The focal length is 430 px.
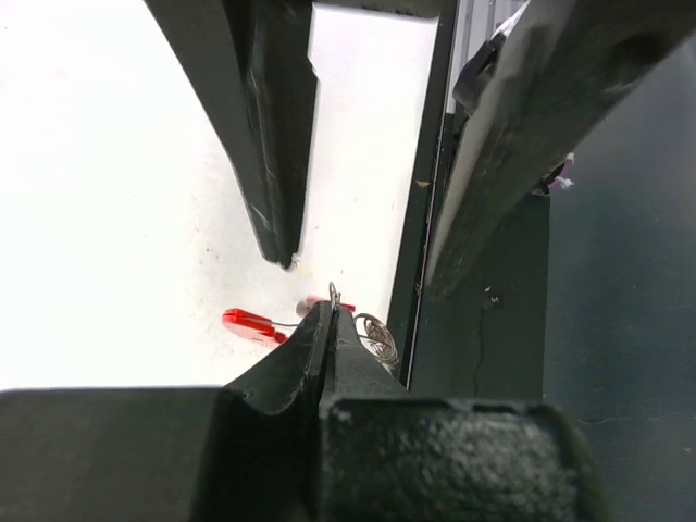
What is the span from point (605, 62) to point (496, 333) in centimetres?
40.7

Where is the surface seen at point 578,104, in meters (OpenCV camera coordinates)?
(0.041, -0.029, 0.075)

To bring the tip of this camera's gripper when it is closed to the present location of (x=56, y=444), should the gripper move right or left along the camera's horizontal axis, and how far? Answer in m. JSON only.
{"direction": "left", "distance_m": 0.016}

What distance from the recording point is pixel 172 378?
0.421 metres

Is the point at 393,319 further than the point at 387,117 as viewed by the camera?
No

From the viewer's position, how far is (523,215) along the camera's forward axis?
486 millimetres

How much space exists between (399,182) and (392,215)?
44mm

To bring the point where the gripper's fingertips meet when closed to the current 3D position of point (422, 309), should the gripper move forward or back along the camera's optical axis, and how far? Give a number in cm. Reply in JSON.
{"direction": "forward", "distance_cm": 30.2}

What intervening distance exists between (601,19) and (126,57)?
2.021ft

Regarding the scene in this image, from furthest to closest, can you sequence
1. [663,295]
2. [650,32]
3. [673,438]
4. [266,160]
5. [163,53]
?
[163,53] > [663,295] > [673,438] > [266,160] > [650,32]

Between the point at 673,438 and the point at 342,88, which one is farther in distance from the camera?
the point at 342,88

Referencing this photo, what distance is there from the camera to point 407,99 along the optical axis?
1.740ft

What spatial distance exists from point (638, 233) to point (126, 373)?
57.6 centimetres

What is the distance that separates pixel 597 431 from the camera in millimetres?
419

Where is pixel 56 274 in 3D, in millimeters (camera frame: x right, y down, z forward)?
(-308, 9, 450)

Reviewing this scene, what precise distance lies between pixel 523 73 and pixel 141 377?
0.439 meters

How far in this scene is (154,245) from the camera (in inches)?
18.23

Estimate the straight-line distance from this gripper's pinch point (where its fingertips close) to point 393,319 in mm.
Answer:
305

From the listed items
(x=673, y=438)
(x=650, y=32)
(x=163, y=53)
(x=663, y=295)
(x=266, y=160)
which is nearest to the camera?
(x=650, y=32)

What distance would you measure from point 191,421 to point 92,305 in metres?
0.480

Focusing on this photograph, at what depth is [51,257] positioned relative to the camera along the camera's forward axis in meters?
0.455

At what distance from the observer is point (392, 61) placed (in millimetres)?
548

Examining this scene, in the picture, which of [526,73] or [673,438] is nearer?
[526,73]

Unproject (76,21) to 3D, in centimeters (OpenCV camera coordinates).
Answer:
(-35.2, -32.0, 55.3)

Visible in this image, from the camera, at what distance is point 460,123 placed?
505 millimetres

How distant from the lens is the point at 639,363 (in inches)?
17.34

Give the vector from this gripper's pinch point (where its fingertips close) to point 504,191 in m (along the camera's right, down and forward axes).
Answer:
(0.041, -0.034, -0.053)
